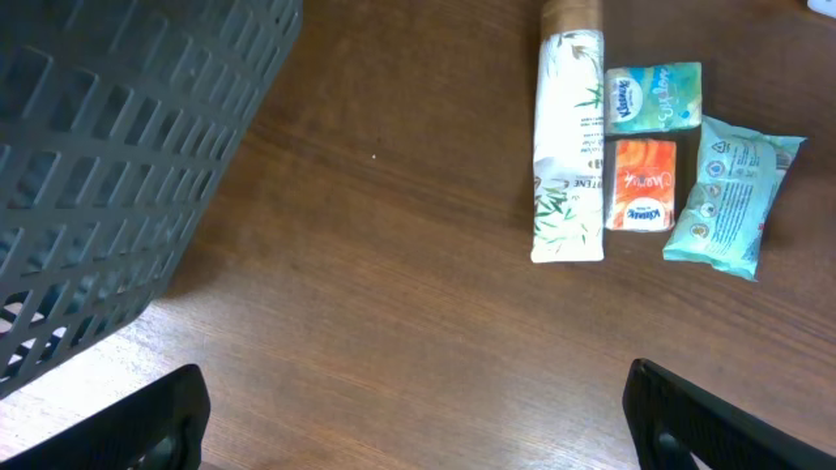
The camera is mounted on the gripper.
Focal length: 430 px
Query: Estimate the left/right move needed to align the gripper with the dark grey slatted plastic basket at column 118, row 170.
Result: 6.3 inches left.
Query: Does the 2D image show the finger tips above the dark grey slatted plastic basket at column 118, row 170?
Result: No.
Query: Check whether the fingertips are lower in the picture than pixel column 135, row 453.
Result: No.
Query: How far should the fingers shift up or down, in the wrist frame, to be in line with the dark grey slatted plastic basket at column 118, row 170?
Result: 0.2 inches up.
